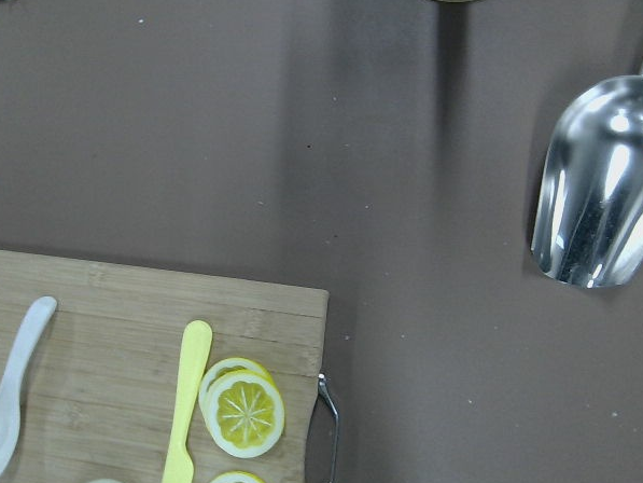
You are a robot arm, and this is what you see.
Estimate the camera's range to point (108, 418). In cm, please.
About 38.4 centimeters
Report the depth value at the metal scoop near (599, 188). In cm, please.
About 34.1 centimeters
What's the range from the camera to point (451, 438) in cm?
About 37.1 centimeters
